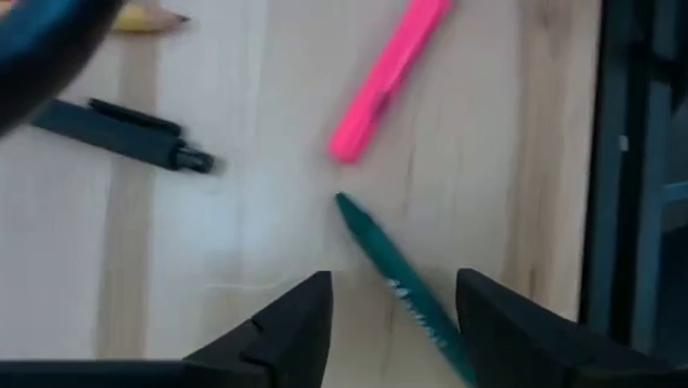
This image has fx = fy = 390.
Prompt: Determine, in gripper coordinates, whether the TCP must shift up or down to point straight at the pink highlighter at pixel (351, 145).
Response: Up.

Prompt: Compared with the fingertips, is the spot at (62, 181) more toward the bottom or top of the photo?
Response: Top.

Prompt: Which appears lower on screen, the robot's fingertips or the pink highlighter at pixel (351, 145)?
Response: The robot's fingertips.

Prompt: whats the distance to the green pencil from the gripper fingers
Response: 5 millimetres.

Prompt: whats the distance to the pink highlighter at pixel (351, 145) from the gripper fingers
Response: 43 millimetres.

